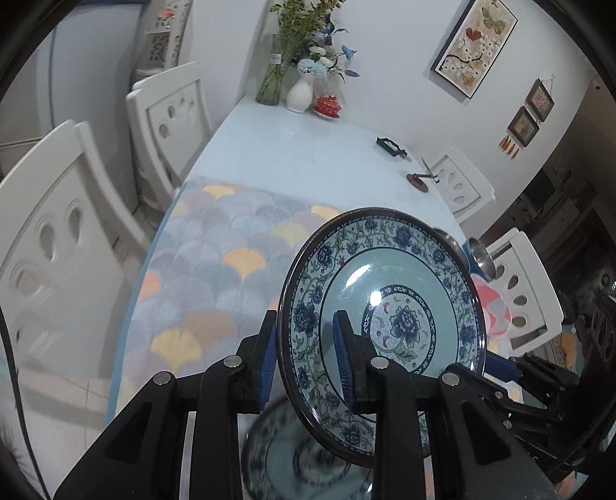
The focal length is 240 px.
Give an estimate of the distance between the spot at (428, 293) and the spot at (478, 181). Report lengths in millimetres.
828 mm
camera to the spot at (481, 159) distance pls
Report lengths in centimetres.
101.4 cm
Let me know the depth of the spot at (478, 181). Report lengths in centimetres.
68.5 cm
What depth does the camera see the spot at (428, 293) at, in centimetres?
16.4 cm
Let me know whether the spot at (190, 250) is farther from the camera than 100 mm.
yes
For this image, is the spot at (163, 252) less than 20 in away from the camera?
yes
